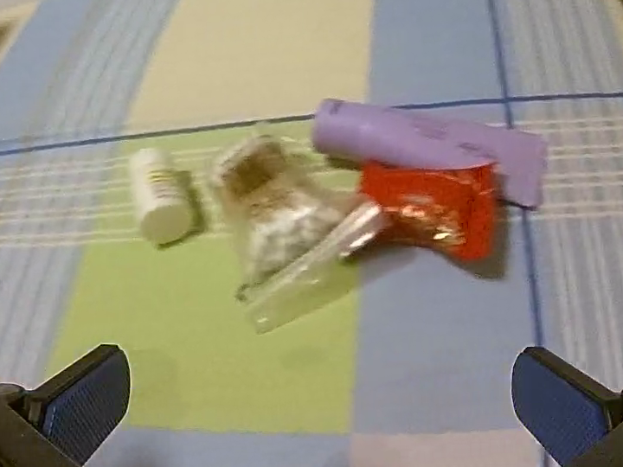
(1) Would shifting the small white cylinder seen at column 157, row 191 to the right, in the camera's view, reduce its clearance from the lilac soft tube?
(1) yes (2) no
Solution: 1
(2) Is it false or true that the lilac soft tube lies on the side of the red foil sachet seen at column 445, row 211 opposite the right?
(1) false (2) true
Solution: 2
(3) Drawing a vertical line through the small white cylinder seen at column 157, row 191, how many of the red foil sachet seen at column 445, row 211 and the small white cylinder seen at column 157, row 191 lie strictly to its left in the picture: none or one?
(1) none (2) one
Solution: 1
